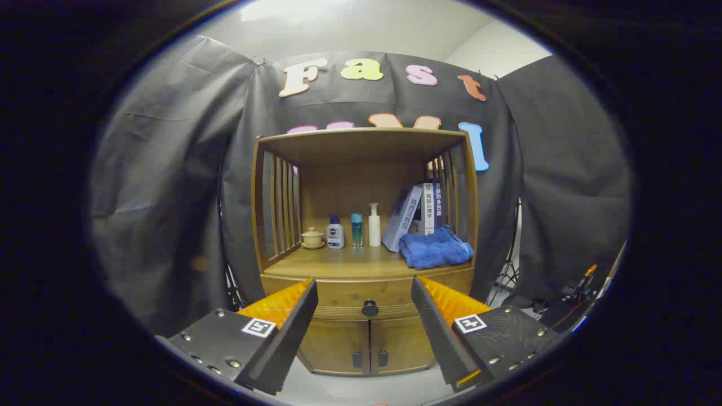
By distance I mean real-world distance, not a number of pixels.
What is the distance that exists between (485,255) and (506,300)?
0.54 m

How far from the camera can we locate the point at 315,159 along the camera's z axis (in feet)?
2.11

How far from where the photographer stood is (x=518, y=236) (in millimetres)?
902

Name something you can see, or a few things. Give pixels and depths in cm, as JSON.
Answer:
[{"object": "drawer", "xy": [368, 305], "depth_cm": 35.9}, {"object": "countertop", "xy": [338, 262], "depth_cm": 50.5}, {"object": "wooden cabinet", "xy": [366, 251], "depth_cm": 61.8}]

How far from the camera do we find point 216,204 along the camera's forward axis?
638mm

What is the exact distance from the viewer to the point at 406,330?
15.41 inches

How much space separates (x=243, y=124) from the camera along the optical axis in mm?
675

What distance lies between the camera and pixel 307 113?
0.76 metres

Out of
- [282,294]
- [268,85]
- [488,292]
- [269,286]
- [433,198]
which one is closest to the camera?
[282,294]

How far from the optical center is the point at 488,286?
0.91m

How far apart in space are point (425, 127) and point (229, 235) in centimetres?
109.5

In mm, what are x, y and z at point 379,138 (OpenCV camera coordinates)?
(38, -219, 453)

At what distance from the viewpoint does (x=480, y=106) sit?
0.82m

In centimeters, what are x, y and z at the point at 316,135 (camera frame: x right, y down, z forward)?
(-12.0, -21.2, 41.0)

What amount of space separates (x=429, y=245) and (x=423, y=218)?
0.17m

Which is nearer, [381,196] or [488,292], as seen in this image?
[381,196]

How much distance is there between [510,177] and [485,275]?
0.69m

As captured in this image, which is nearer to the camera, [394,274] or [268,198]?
[394,274]
